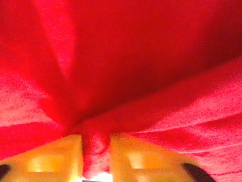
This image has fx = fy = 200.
**Work out how the tool tip must move in its own frame to touch the red t-shirt @ (98, 20). (Unit: centimeters) Leave out the unit. Count left and up and forward as positive.**
(0.0, 5.8, -0.4)

